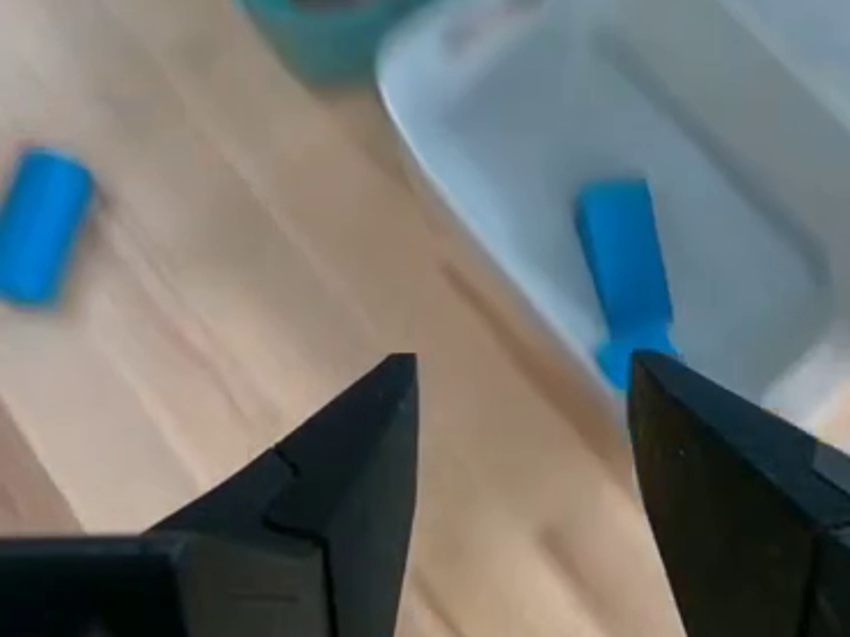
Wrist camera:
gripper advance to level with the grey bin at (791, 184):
0.22 m
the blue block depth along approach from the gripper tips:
0.21 m
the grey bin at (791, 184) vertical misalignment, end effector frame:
down 0.03 m
